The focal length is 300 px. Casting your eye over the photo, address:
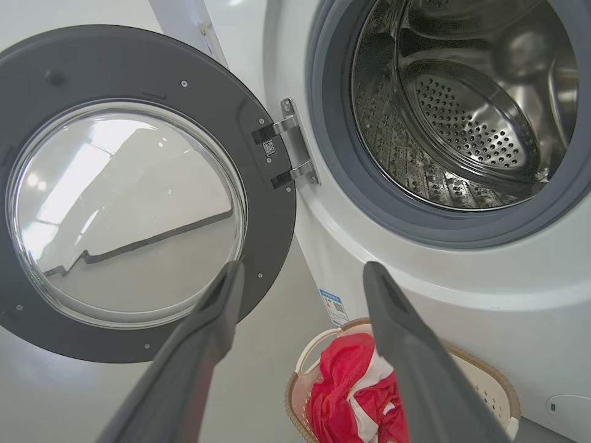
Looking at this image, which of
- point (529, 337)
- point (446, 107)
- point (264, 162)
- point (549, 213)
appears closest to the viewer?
point (549, 213)

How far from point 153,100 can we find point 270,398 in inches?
21.59

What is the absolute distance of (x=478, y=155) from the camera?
1.855ft

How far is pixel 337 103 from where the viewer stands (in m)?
0.407

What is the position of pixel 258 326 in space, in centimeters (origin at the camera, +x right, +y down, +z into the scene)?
(-9.7, 26.9, 76.8)

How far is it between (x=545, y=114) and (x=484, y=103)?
9.5 cm

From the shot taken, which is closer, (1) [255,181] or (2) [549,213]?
(2) [549,213]

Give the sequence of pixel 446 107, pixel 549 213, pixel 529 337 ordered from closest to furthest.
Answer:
pixel 549 213
pixel 529 337
pixel 446 107

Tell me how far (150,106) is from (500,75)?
541 millimetres

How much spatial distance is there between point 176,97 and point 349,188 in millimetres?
251

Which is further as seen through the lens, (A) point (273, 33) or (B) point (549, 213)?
(A) point (273, 33)

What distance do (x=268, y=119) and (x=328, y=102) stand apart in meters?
0.086

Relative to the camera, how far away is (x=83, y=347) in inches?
14.69

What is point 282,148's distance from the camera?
0.435 metres

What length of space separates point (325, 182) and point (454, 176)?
28.4 cm

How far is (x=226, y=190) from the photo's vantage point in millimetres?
402

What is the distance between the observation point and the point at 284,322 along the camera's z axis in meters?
0.746

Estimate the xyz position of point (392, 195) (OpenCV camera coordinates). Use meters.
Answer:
(0.139, -0.037, 0.433)

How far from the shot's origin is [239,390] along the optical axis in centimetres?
61.7

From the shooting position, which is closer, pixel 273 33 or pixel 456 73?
pixel 273 33

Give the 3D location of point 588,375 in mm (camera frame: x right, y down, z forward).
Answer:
(301, 158, 294)

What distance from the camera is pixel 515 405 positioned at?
327mm

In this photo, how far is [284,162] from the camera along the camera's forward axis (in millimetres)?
443
